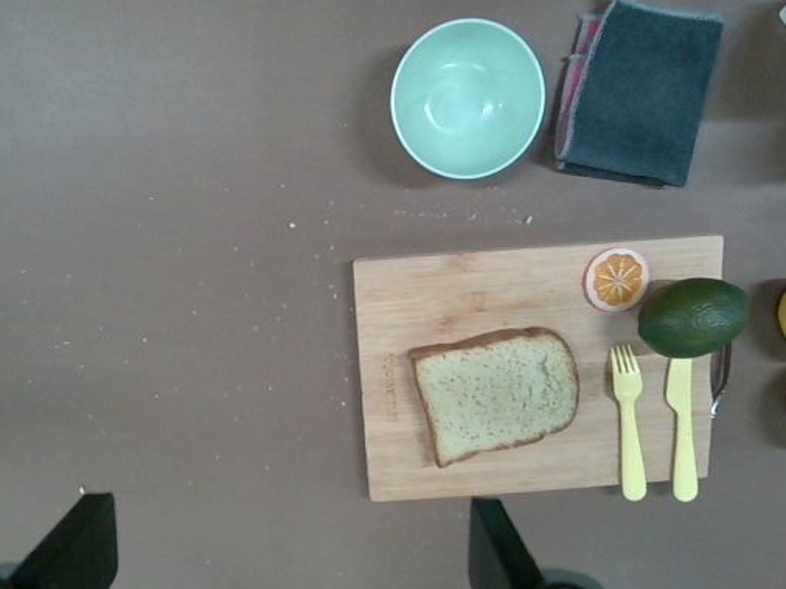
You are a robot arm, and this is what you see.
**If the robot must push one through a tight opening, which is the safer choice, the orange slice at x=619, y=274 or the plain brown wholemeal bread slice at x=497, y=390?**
the orange slice

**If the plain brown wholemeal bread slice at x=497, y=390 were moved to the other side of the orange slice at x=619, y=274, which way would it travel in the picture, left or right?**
right

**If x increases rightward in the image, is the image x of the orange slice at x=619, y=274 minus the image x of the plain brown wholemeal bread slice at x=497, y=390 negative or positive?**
positive

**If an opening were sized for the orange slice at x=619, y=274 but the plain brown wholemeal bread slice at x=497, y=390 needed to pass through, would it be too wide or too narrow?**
too narrow

